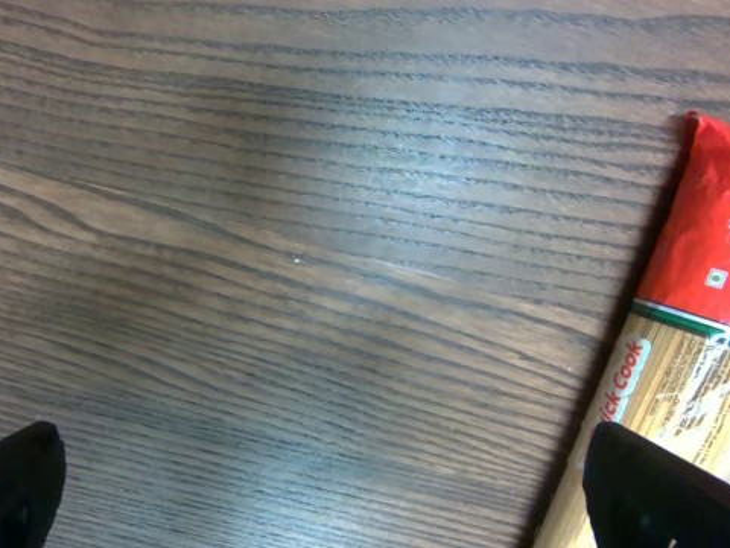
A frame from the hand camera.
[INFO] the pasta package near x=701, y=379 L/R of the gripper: Right
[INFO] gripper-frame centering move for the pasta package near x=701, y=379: Right 13.0 centimetres / down 3.1 centimetres
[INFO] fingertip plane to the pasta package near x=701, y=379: 6.2 centimetres
